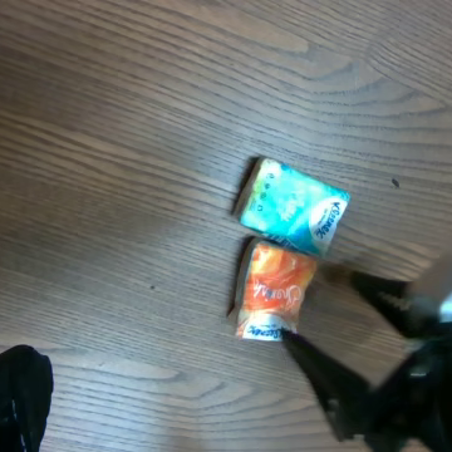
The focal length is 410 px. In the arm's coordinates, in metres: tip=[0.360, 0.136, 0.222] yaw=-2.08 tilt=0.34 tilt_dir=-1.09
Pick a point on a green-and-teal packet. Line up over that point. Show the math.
Green-and-teal packet: pixel (290, 206)
Going straight down, the gripper lands at: (182, 220)
Offset right in the image ≈ 0.078 m
Offset up in the image ≈ 0.015 m
Image right, in the arm's axes = (cos(yaw), sin(yaw)) = (cos(-2.08), sin(-2.08)) = (-0.487, -0.873)
Image up, in the arm's axes = (-sin(yaw), cos(yaw)) = (0.873, -0.487)
Move = offset right × image right + offset up × image up = 0.078 × (-0.487, -0.873) + 0.015 × (0.873, -0.487) = (-0.025, -0.075) m
New position = tip + move = (0.360, 0.136) + (-0.025, -0.075) = (0.335, 0.061) m
Length of the move = √((-0.025)² + (-0.075)²) = 0.079 m
Lined up already (within 0.02 m)? 0.079 ≥ 0.02, so no
